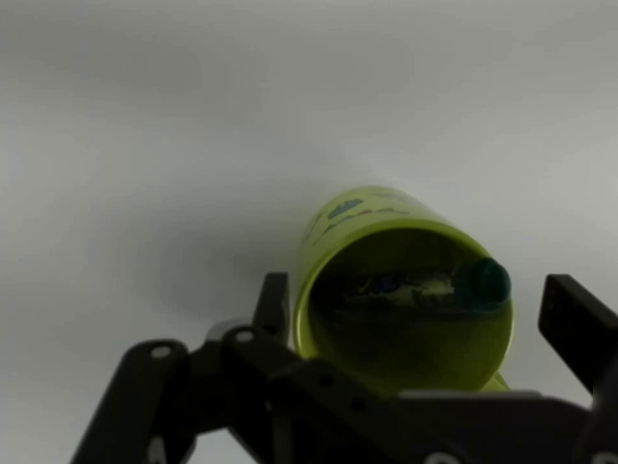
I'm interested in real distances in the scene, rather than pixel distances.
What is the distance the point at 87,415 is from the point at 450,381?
21.8cm

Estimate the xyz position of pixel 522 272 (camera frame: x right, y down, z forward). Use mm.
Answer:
(124, 24, 269)

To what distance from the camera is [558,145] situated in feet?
0.825

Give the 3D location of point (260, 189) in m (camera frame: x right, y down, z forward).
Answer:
(-0.026, -0.023, 0.257)

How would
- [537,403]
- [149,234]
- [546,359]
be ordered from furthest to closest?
1. [546,359]
2. [149,234]
3. [537,403]

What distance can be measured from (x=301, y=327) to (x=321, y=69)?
0.445 ft

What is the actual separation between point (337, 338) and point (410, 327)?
1.47 inches

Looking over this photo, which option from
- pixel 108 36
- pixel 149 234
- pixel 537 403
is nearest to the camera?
pixel 537 403

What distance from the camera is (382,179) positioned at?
256mm

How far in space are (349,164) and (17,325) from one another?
208 millimetres

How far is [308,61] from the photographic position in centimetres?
24.1

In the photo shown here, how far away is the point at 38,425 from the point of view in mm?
290

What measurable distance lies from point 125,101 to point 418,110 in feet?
0.495

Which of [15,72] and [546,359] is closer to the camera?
[15,72]

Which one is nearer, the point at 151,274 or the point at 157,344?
the point at 157,344

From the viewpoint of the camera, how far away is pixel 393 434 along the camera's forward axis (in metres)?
0.075

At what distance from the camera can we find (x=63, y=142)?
0.250m

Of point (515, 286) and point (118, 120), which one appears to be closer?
point (118, 120)

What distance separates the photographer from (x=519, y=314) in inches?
10.85

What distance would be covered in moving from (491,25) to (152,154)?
0.187m

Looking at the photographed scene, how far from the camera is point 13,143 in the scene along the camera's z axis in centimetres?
25.1

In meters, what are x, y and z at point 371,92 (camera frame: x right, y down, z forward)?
(0.032, -0.073, 0.245)

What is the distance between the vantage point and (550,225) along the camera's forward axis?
0.262 m
